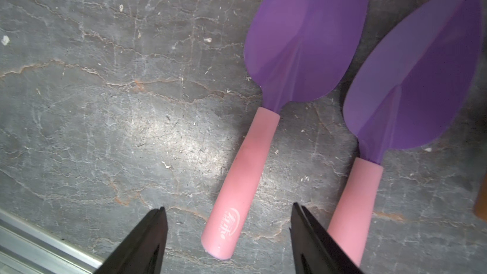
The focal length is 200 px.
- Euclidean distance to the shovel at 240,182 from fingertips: 46 mm.
